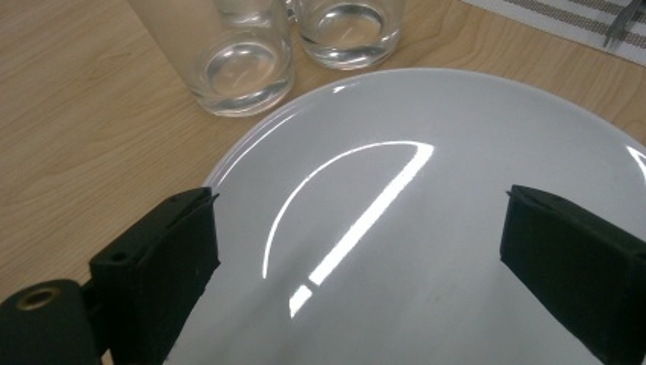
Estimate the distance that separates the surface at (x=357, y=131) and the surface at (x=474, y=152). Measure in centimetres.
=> About 5.6cm
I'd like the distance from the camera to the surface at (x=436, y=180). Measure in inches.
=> About 5.9in
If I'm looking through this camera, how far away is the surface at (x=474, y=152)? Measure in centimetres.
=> About 15.5cm
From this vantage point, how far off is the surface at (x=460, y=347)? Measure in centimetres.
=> About 11.9cm
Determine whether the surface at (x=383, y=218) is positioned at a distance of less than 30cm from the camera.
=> Yes
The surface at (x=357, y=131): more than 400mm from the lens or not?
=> No
